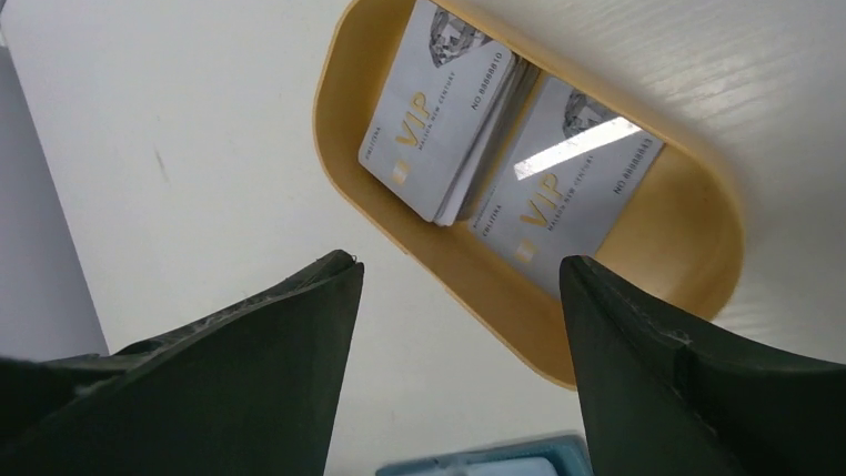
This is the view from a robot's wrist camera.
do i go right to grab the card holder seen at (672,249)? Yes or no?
Yes.
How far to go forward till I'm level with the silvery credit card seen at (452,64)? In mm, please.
96
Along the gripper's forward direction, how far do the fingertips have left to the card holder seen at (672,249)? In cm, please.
2.7
